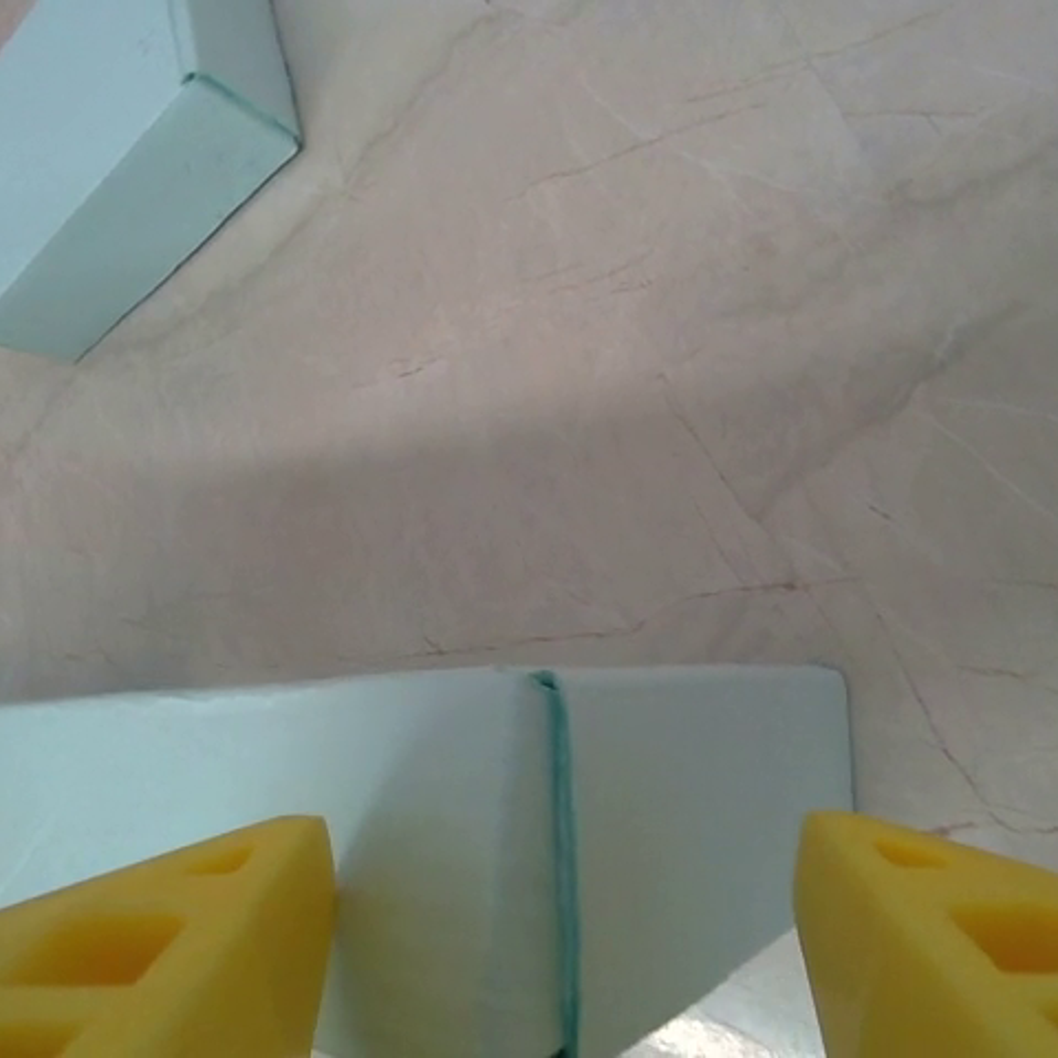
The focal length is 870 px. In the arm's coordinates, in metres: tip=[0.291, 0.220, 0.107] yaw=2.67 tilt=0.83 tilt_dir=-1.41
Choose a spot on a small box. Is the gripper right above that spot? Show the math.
Small box: pixel (122, 126)
Where the gripper would land: (563, 858)
Gap right in the picture: about -0.196 m
Gap up in the picture: about 0.194 m
Picture right, in the arm's axes = (cos(yaw), sin(yaw)) = (cos(2.67), sin(2.67)) = (-0.891, 0.454)
Picture up, in the arm's axes = (-sin(yaw), cos(yaw)) = (-0.454, -0.891)
Move = gap right * picture right + gap up * picture up = -0.196 * (-0.891, 0.454) + 0.194 * (-0.454, -0.891) = (0.087, -0.262) m
New position = tip + move = (0.291, 0.220) + (0.087, -0.262) = (0.378, -0.042) m
Distance to move = sqrt(0.087^2 + (-0.262)^2) = 0.276 m
Lined up (within 0.02 m)? 0.276 >= 0.02, so no
